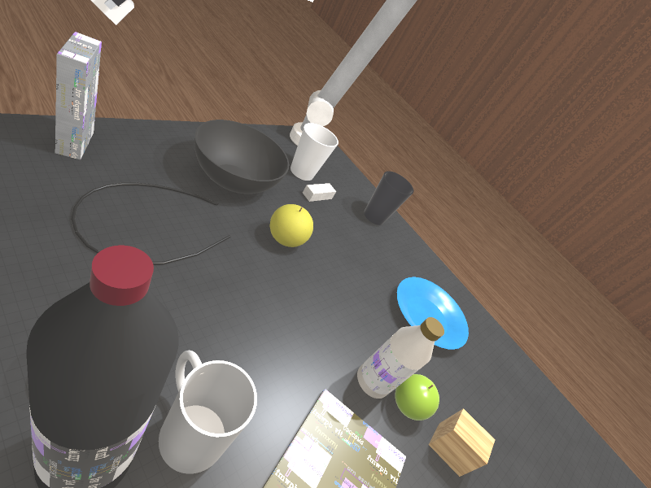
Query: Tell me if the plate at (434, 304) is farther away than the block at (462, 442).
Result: Yes.
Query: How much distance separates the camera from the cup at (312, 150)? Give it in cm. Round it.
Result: About 87 cm.
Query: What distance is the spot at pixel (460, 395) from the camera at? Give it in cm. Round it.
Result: About 69 cm.
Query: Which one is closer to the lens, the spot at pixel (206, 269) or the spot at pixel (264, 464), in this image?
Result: The spot at pixel (264, 464).
